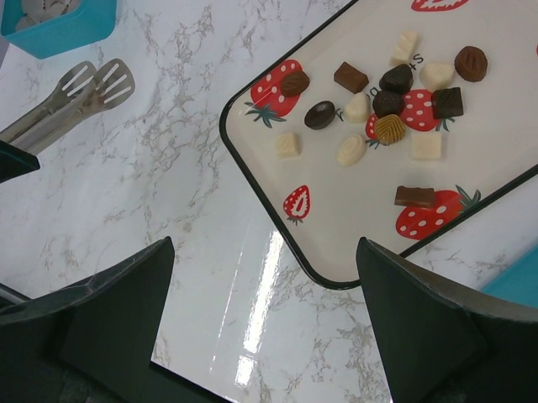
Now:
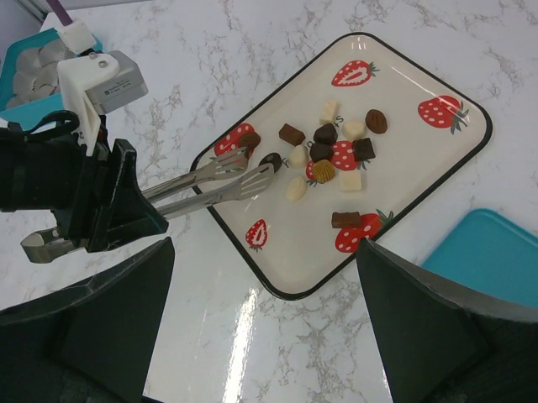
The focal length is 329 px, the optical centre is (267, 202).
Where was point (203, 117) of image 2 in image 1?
[238, 49]
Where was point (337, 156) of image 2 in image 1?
[409, 110]
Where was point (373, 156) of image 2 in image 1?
[461, 113]
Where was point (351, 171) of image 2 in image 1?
[428, 132]
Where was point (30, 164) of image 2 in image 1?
out of view
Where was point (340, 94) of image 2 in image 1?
[422, 23]
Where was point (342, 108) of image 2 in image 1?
[424, 44]
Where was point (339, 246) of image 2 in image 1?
[400, 229]
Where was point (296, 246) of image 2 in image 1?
[345, 223]
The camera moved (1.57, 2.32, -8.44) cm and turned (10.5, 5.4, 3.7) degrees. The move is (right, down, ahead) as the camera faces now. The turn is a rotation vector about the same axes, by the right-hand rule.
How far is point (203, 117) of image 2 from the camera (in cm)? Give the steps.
Match in image 1: (238, 49)
Lens distortion: small
With the camera's turn undone = (238, 49) rotated by (-10.5, -5.4, -3.7) degrees = (202, 119)
Shift in y = 119 − 117 = 2 px, too small to triangulate
Depth ≈ 54.5 cm
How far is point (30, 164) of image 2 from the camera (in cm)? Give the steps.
Match in image 1: out of view, so can't triangulate
Depth ≈ 23.1 cm
